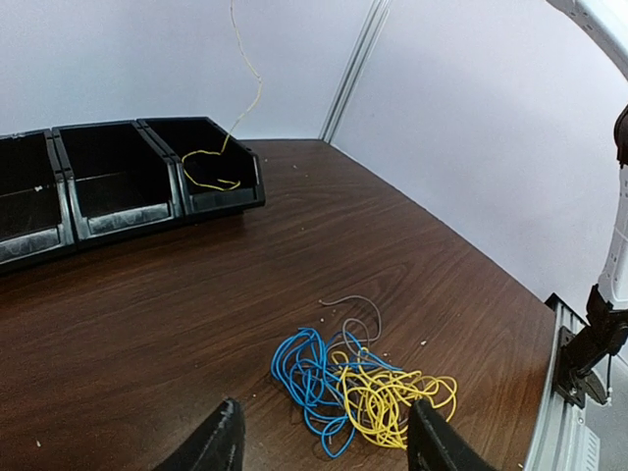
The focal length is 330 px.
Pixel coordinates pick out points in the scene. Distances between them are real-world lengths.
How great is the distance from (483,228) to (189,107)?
65.9 cm

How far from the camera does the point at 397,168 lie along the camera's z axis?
0.780m

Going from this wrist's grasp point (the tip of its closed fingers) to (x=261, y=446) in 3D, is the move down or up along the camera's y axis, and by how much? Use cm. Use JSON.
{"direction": "down", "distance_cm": 9.4}

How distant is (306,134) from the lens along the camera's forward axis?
840mm

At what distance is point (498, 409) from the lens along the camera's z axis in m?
0.305

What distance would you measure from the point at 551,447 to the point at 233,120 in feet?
2.540

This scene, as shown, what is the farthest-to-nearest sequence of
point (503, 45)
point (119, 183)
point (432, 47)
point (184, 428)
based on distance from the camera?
point (432, 47) → point (503, 45) → point (119, 183) → point (184, 428)

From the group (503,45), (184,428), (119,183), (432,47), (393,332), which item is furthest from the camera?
(432,47)

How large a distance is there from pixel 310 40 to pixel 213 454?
761 millimetres

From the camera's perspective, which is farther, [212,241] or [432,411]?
[212,241]

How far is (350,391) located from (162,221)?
24.8 centimetres

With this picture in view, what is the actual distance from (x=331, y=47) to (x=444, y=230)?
0.497m

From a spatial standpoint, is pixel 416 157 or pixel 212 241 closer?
pixel 212 241

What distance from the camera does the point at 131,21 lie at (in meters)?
0.368

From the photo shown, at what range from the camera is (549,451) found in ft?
0.880

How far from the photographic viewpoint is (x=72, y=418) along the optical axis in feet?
0.535

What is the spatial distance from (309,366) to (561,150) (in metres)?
0.623

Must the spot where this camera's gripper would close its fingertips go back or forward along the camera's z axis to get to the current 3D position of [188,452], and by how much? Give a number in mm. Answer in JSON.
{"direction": "back", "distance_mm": 32}

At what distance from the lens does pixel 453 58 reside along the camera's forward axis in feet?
2.016

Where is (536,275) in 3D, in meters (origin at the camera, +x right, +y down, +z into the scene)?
(0.468, 0.066, 0.616)

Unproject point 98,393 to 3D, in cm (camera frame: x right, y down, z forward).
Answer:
(-16.4, 10.9, 18.7)

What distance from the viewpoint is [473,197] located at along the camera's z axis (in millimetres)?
675

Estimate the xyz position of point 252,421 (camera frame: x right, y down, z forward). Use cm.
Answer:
(-5.3, 13.3, 22.2)

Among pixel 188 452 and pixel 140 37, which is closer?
pixel 188 452

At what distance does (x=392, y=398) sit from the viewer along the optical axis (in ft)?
0.856

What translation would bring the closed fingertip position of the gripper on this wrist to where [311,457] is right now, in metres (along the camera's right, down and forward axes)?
(-0.009, 0.107, 0.120)

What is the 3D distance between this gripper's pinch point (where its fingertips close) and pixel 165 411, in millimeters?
172
